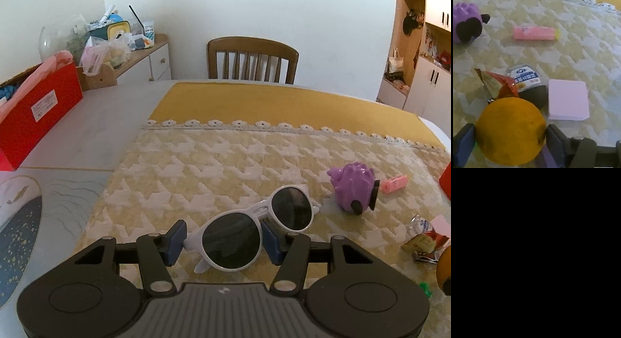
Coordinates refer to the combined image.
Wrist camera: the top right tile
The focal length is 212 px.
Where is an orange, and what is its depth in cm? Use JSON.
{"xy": [511, 132], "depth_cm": 12.1}
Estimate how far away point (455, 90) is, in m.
0.219
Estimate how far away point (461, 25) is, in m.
0.229
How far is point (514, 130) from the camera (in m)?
0.121
